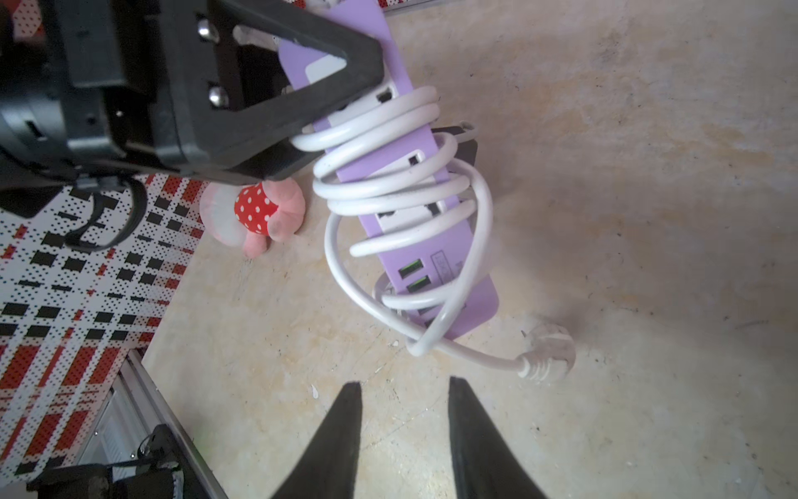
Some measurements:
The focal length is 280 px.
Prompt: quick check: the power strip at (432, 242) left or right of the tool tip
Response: right

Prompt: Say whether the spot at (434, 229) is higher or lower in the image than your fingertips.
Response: higher

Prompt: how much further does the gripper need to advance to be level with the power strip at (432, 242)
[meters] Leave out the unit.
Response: 0.060

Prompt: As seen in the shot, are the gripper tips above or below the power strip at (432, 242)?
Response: below

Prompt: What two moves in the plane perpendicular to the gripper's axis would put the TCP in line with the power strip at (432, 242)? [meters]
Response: 0.014 to the right, 0.028 up

